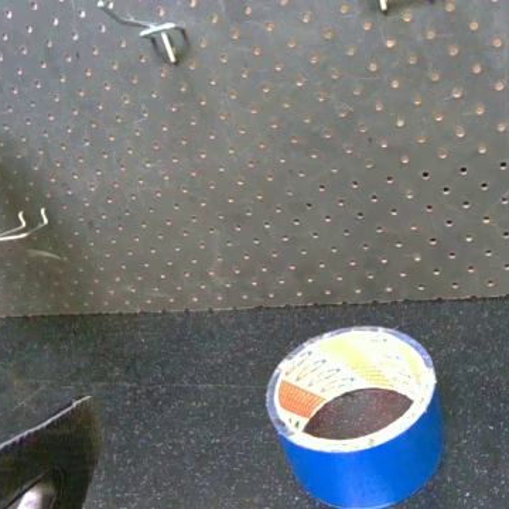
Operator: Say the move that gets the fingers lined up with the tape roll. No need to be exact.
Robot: right by 21 mm, down by 117 mm
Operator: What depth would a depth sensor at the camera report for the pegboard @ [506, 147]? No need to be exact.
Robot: approximately 306 mm
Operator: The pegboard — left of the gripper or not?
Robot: no
